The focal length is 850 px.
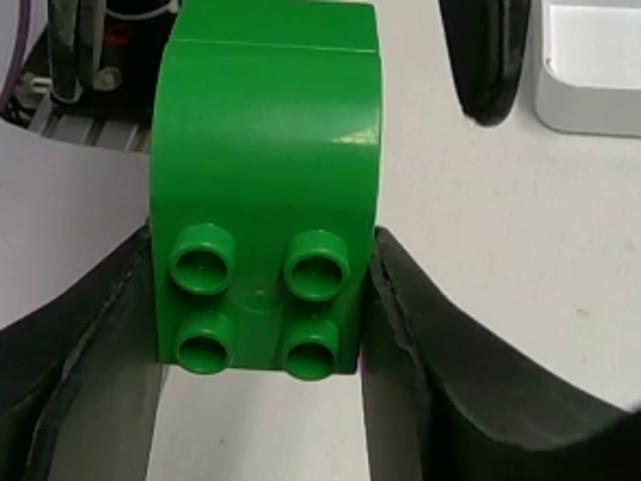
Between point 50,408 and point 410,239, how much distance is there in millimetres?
398

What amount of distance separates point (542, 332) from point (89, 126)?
0.296m

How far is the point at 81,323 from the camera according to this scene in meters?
0.099

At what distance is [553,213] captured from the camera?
47.2 cm

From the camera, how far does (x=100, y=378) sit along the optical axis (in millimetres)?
98

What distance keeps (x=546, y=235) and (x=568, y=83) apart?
8.5 centimetres

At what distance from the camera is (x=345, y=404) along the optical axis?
426 mm

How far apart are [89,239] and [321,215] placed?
0.384 metres

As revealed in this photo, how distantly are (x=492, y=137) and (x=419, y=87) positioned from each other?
0.058m

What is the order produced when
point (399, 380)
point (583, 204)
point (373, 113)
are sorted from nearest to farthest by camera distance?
point (399, 380), point (373, 113), point (583, 204)

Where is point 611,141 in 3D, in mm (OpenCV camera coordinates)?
(169, -58, 493)

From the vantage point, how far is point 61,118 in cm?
53.2

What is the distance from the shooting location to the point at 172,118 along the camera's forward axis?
11.5 centimetres

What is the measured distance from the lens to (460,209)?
0.478 m

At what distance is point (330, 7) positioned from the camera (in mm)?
134

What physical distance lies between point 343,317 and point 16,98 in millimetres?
469

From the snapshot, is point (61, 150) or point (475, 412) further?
point (61, 150)

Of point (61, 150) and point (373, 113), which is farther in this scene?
point (61, 150)

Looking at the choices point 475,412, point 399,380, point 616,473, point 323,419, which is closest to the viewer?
point 616,473

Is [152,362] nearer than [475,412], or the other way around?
[475,412]

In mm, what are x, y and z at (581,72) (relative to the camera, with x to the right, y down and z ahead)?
(161, -104, 518)

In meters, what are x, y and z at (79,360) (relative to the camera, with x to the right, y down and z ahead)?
(-0.025, 0.012, 0.090)

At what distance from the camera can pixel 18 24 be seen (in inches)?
22.75
